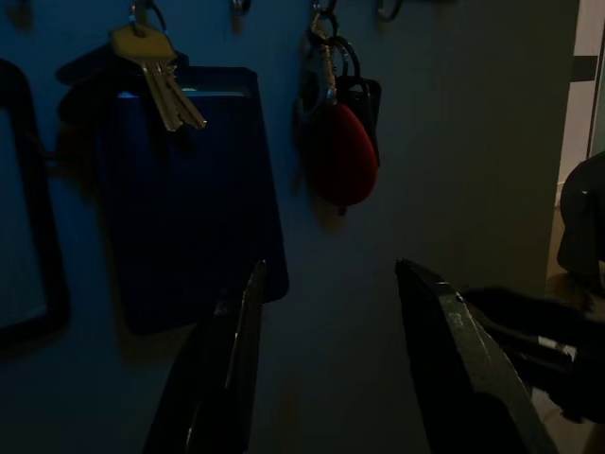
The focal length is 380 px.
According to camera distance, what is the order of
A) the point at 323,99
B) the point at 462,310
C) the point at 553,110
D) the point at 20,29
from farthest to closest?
the point at 553,110 → the point at 323,99 → the point at 20,29 → the point at 462,310

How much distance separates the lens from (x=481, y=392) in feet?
0.216

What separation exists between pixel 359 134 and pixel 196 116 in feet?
0.261

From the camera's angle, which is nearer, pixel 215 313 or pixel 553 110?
pixel 215 313

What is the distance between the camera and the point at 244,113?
162mm

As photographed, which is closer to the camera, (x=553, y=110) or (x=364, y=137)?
(x=364, y=137)

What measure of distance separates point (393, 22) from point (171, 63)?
0.139 m

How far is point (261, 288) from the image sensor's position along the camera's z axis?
0.339ft

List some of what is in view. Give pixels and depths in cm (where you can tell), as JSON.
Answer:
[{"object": "brass keys", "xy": [160, 81], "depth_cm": 13.4}, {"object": "pouch", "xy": [188, 199]}]

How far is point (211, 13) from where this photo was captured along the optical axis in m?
0.162

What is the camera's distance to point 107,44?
0.131 meters

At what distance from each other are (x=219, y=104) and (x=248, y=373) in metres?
0.114

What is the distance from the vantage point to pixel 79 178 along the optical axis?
14.6cm

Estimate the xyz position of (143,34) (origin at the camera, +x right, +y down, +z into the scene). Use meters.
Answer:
(-0.059, -0.070, 0.137)

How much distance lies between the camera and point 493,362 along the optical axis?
7.1cm

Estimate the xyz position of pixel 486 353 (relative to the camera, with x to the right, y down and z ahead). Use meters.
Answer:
(0.035, 0.024, 0.073)

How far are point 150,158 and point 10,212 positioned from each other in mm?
52

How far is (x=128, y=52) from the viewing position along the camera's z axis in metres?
0.131
